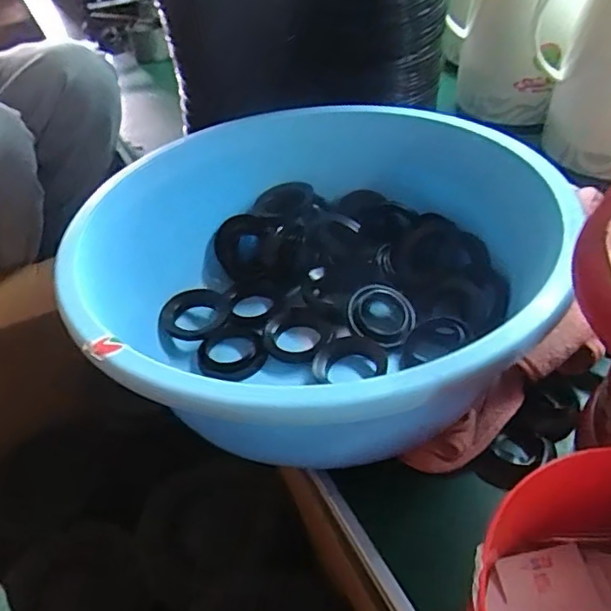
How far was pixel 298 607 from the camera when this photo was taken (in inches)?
18.55

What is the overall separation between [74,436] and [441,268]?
45.1cm

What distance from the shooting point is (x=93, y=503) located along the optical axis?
644 mm

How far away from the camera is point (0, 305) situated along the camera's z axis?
2.486ft

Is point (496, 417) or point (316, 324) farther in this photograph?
point (316, 324)

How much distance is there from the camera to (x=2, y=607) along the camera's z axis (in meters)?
0.37

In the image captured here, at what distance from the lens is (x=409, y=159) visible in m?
0.54

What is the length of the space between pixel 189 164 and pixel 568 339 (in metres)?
0.36

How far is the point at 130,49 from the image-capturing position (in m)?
1.09

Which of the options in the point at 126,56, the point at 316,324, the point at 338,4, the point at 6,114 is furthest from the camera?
the point at 126,56

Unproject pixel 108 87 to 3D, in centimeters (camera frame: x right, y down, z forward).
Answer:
(-25.6, -28.3, 74.7)

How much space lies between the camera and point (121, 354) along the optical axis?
0.33 metres

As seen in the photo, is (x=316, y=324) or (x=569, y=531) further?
(x=316, y=324)

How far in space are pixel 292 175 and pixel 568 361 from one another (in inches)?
12.07

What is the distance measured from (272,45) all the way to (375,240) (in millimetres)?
291

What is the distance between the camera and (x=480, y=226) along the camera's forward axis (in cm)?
50.1

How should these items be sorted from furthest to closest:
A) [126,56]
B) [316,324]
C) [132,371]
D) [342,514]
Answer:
1. [126,56]
2. [316,324]
3. [342,514]
4. [132,371]

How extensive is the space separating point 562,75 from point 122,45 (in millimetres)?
831

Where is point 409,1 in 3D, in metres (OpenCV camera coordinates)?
(0.093, -0.274, 0.519)

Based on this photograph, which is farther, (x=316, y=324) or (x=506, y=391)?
(x=316, y=324)

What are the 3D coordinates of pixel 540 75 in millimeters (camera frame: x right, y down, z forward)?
(277, -272, 679)

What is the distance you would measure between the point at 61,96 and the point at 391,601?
71.9 centimetres

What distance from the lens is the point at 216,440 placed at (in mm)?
401
